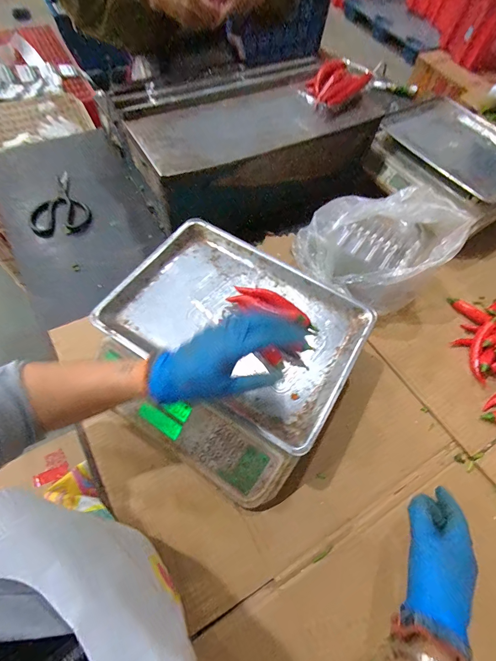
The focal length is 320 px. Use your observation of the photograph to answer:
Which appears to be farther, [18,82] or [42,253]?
[18,82]

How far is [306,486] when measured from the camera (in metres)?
0.458

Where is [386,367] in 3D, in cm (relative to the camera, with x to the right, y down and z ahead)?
(23.7, 6.4, 54.8)

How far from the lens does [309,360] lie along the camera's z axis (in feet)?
1.450

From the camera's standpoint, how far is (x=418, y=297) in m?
0.623

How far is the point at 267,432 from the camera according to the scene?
38.0 cm

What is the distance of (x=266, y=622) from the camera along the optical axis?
386mm

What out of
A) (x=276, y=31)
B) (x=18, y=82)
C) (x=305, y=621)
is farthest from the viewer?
(x=18, y=82)

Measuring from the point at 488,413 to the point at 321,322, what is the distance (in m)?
0.316

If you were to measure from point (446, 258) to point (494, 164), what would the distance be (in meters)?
0.412

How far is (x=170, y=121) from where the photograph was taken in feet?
1.896

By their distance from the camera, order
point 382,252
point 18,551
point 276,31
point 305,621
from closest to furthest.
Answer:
point 18,551
point 305,621
point 382,252
point 276,31

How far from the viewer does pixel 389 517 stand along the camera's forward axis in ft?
1.469

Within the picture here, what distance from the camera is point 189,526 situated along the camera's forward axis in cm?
42.2

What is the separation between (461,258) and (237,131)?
536 mm

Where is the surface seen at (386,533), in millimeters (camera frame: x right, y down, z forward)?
(193, 282, 439)

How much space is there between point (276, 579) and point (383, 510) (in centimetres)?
17.4

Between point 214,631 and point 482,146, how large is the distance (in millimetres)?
1020

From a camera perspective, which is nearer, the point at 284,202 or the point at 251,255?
the point at 251,255

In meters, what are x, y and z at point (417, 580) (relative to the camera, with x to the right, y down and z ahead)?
(0.167, 0.246, 0.309)

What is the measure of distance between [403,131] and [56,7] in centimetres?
222.9

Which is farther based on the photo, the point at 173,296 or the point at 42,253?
the point at 42,253

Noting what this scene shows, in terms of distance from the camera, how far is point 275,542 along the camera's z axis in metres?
0.421
